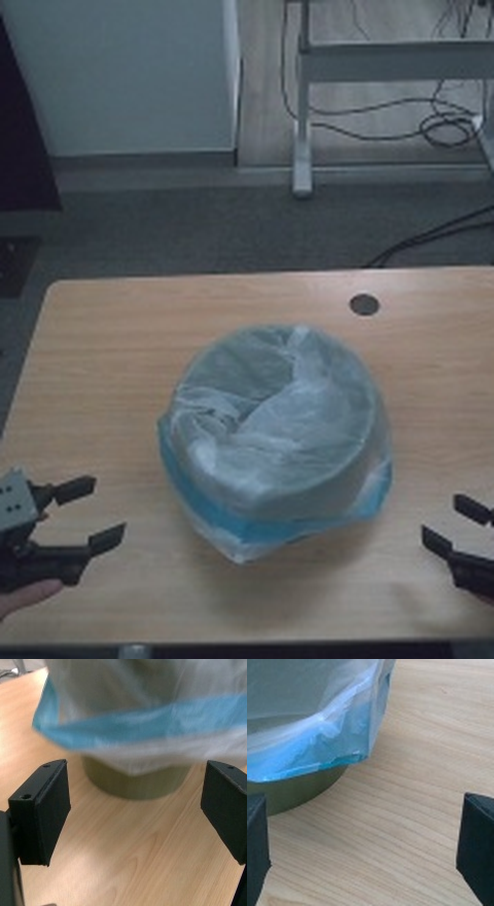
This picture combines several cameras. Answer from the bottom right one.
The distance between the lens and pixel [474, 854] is ninety-five millimetres.
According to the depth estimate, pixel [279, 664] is one hundred sixty-two millimetres from the camera.
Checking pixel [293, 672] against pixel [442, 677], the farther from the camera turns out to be pixel [442, 677].
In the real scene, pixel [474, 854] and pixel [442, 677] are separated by three hundred forty-seven millimetres, point to point.
